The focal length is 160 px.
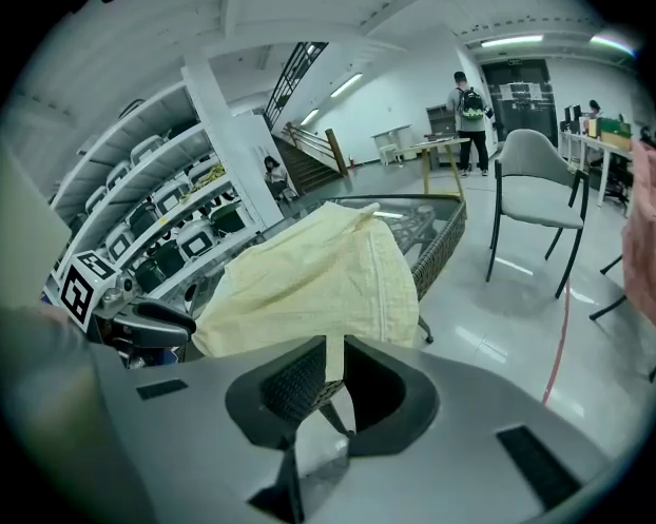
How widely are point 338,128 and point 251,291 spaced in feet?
17.73

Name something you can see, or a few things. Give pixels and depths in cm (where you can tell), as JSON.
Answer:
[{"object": "pants", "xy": [309, 278], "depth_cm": 24.1}, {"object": "grey chair", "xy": [535, 180]}]

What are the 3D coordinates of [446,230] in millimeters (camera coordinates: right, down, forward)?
(183, -48, 209)

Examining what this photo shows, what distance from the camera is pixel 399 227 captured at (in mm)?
286

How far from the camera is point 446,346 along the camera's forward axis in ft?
1.89

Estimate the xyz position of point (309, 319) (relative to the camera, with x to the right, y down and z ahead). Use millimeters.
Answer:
(-22, 68, 181)

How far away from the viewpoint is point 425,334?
66.1 cm

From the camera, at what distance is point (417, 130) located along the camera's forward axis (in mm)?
2557

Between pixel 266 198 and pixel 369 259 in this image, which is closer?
pixel 369 259

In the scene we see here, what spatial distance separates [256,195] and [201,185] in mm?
599

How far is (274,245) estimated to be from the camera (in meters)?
0.42

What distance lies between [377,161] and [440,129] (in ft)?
6.08

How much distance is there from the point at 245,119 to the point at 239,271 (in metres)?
3.97

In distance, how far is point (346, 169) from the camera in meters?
3.82

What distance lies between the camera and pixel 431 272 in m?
0.19

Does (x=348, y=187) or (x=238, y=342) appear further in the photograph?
(x=348, y=187)

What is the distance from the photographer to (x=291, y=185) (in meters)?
3.31

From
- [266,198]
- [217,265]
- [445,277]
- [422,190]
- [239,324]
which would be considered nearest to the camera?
[239,324]
